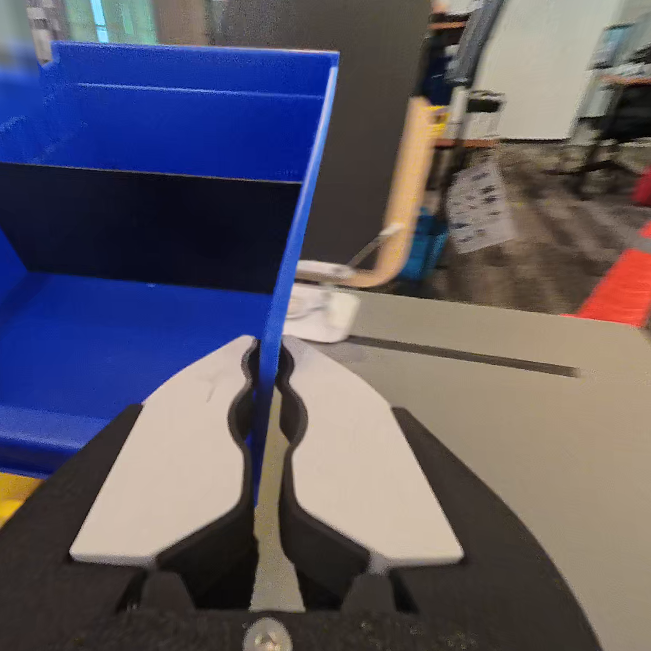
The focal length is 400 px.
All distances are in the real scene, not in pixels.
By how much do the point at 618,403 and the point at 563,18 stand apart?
247.22 inches

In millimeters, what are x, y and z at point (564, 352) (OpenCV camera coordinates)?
(346, 49, 645)

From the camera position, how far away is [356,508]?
0.069 meters

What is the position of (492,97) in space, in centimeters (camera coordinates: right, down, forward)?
(136.5, -189.5, 391.4)

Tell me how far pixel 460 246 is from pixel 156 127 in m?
2.385

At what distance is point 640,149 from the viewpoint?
513.5 cm

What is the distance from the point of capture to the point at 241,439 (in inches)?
3.85

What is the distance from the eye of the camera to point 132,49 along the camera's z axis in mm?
287

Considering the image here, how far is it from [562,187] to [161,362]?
4907 millimetres

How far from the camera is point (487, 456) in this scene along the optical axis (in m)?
0.454

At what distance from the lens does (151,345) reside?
8.72 inches

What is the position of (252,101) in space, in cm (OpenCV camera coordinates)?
(-5.8, -16.1, 30.8)

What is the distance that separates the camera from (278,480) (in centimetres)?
39.4

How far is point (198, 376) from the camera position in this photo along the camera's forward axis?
100 mm

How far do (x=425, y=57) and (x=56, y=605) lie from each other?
0.644 metres

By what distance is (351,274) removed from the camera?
1.775ft

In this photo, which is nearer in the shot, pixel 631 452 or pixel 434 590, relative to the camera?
pixel 434 590

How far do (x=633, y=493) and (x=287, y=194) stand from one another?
0.460 metres

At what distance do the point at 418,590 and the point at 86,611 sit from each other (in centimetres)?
4.8
